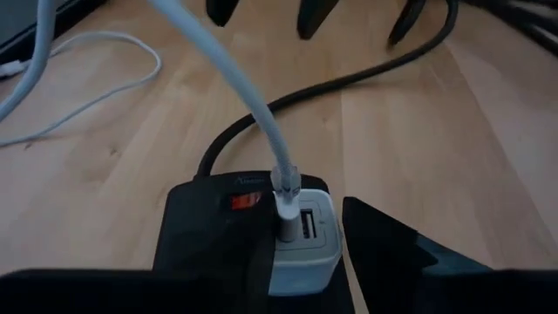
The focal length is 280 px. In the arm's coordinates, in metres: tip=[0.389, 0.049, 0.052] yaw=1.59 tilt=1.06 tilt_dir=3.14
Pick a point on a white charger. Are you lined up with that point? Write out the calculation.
White charger: pixel (303, 240)
Spot straight below the gripper: (307, 209)
Gap right in the image ≈ -0.002 m
Gap up in the image ≈ -0.013 m
Image right, in the arm's axes = (cos(yaw), sin(yaw)) = (cos(1.59), sin(1.59)) = (-0.019, 1.000)
Image up, in the arm's axes = (-sin(yaw), cos(yaw)) = (-1.000, -0.019)
Move = gap right × image right + gap up × image up = -0.002 × (-0.019, 1.000) + (-0.013) × (-1.000, -0.019) = (0.013, -0.002) m
Target = tip + move = (0.389, 0.049) + (0.013, -0.002) = (0.402, 0.047) m
Length of the move = √(0.013² + (-0.002)²) = 0.013 m
Lined up (within 0.02 m)? 0.013 < 0.02, so yes
